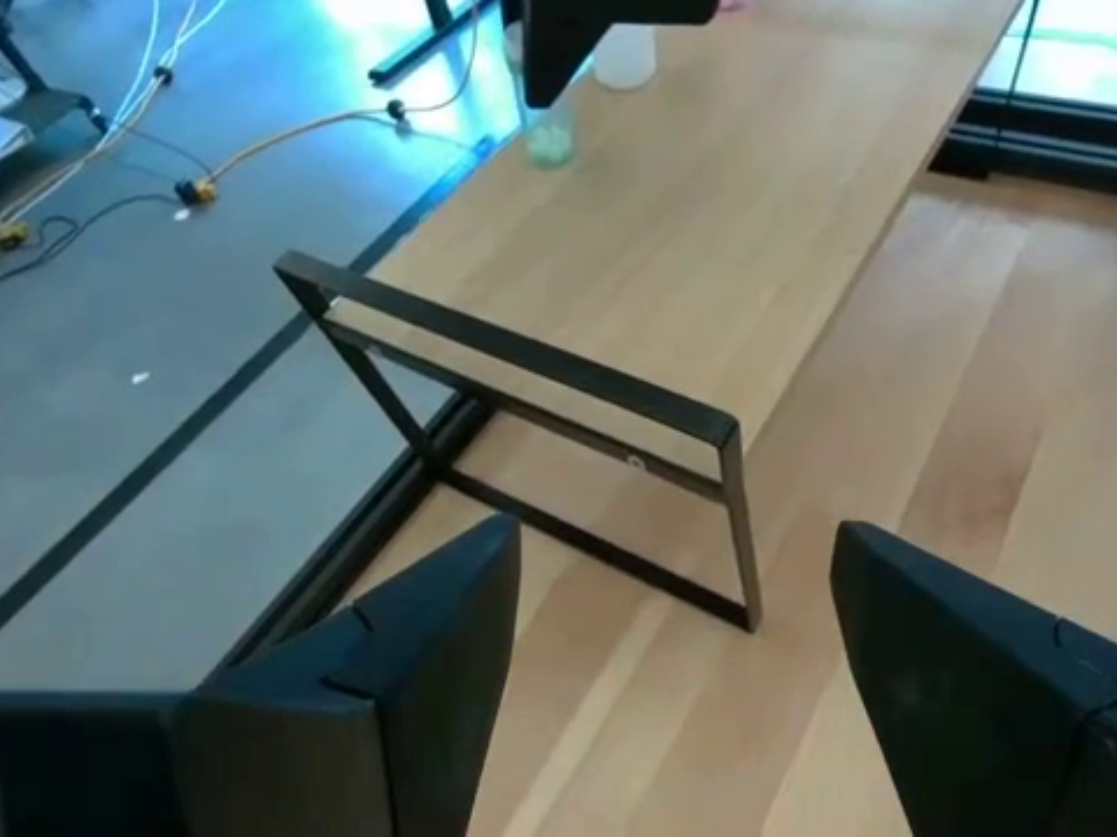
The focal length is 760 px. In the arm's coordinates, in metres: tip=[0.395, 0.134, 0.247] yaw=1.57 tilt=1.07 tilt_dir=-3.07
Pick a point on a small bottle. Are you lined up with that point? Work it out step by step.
Small bottle: pixel (545, 119)
Where the gripper would land if lowered vertically: below the picture
Gap right in the picture: about -0.053 m
Gap up in the picture: about 0.295 m
Picture right, in the arm's axes = (cos(yaw), sin(yaw)) = (cos(1.57), sin(1.57)) = (0.001, 1.000)
Picture up, in the arm's axes = (-sin(yaw), cos(yaw)) = (-1.000, 0.001)
Move = gap right * picture right + gap up * picture up = -0.053 * (0.001, 1.000) + 0.295 * (-1.000, 0.001) = (-0.295, -0.053) m
Goal = tip + move = (0.395, 0.134) + (-0.295, -0.053) = (0.100, 0.081) m
Length of the move = sqrt((-0.295)^2 + (-0.053)^2) = 0.300 m
Lined up (within 0.02 m)? 0.300 >= 0.02, so no
